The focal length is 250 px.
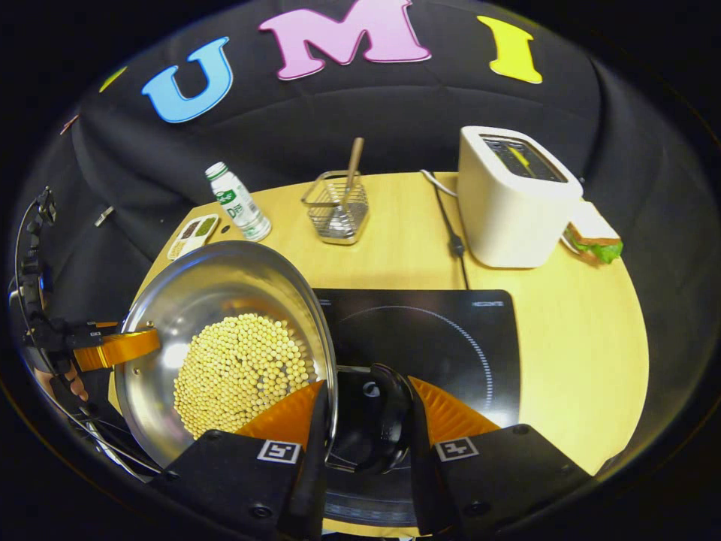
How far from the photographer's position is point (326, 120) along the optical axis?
0.514m

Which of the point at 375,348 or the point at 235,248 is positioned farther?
the point at 375,348

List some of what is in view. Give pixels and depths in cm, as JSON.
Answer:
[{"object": "induction cooktop", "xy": [453, 338], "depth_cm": 22.8}]

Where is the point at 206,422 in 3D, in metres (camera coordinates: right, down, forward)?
(-0.158, 0.173, 0.159)

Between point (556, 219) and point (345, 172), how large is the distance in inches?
13.53

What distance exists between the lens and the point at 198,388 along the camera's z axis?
0.186 m

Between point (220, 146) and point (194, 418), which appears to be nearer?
point (194, 418)

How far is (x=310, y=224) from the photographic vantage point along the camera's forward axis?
486mm

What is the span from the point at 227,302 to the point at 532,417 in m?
0.379

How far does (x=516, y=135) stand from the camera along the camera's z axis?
0.849 feet

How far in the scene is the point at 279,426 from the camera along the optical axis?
7.7 centimetres

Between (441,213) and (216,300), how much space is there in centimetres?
39.7

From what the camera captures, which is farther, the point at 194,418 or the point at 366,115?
the point at 366,115

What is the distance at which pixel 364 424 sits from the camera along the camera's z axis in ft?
0.518

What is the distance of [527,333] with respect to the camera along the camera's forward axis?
245 millimetres

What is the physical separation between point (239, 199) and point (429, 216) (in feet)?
1.173

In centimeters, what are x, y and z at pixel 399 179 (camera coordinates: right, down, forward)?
(9.1, -24.1, 51.9)

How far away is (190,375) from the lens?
19.7 cm
